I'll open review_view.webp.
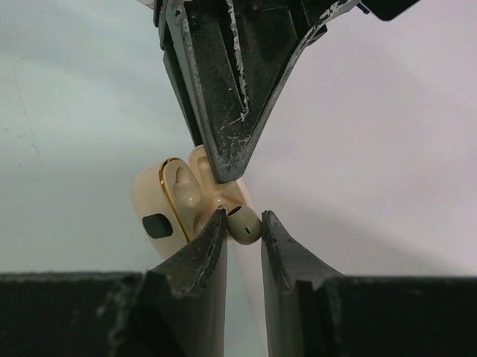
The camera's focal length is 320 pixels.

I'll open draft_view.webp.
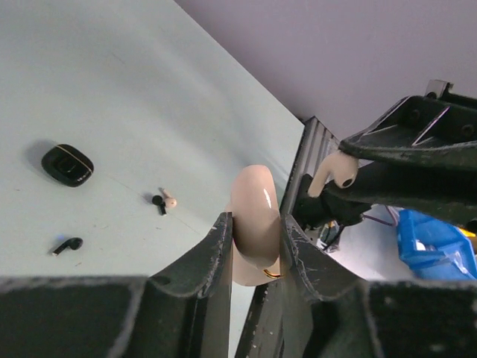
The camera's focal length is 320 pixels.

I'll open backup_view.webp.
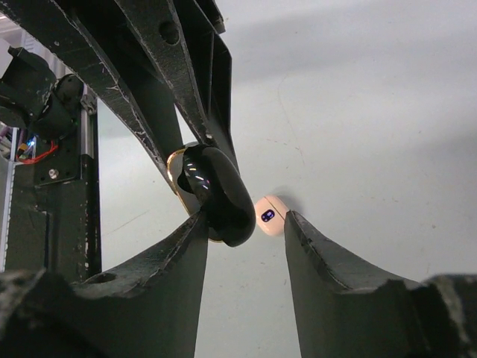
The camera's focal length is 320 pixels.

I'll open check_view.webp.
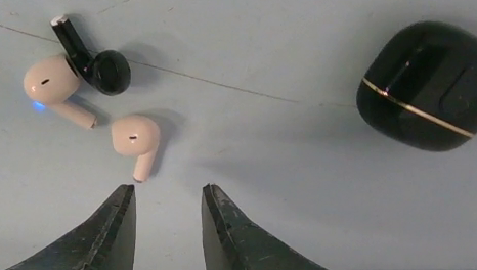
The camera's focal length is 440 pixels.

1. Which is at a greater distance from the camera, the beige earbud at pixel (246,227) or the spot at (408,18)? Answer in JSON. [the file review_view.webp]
{"value": "spot at (408,18)"}
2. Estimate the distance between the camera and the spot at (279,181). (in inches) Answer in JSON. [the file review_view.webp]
{"value_in": 27.2}
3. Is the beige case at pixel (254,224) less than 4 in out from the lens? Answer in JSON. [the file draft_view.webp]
{"value": false}
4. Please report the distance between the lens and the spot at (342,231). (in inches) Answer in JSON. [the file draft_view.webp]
{"value_in": 28.6}
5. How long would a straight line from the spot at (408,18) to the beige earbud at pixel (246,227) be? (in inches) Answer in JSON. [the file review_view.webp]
{"value_in": 23.6}
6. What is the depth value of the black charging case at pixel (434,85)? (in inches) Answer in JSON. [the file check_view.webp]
{"value_in": 6.6}
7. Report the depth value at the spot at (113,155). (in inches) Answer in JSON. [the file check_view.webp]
{"value_in": 6.7}
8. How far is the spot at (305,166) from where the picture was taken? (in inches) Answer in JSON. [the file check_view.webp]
{"value_in": 7.8}
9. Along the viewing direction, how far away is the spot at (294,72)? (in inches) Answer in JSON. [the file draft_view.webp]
{"value_in": 30.9}
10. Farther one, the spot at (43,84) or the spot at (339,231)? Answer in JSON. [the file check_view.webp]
{"value": "spot at (339,231)"}
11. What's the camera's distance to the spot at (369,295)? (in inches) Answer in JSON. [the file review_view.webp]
{"value_in": 1.3}
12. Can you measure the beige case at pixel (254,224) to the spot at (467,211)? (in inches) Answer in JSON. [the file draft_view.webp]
{"value_in": 4.5}
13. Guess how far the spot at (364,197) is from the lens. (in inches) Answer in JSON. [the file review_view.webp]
{"value_in": 24.2}
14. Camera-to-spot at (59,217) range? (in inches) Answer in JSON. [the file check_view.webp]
{"value_in": 7.0}
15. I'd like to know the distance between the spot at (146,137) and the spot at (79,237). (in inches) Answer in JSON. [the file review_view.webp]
{"value_in": 9.4}
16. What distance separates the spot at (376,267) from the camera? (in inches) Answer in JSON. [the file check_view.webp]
{"value_in": 10.0}
